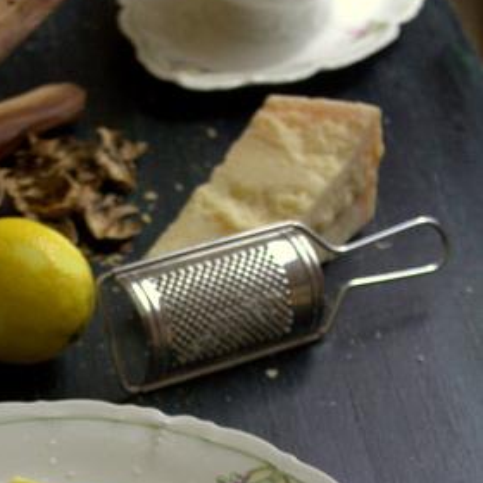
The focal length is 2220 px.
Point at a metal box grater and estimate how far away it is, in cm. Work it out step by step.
Pixel: (230, 302)
Opposite edges: (109, 337), (444, 237)
Span in pixels = sqrt((444 - 109)^2 + (337 - 237)^2) = 350 px
Physical span ≈ 15.0 cm
Depth = focal length * physical span / span in pixels = 2220 * 15.0 / 350 = 95.1 cm
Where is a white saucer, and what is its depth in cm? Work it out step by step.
Pixel: (238, 57)
Opposite edges: (128, 37), (421, 6)
Span in pixels = sqrt((421 - 128)^2 + (37 - 6)^2) = 295 px
Physical span ≈ 15.3 cm
Depth = focal length * physical span / span in pixels = 2220 * 15.3 / 295 = 115.1 cm
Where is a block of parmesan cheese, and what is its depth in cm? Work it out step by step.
Pixel: (288, 175)
Opposite edges: (150, 250), (380, 133)
Span in pixels = sqrt((380 - 150)^2 + (250 - 133)^2) = 258 px
Physical span ≈ 11.9 cm
Depth = focal length * physical span / span in pixels = 2220 * 11.9 / 258 = 102.4 cm
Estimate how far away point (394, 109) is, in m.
1.114
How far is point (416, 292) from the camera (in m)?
1.003
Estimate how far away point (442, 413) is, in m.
0.940
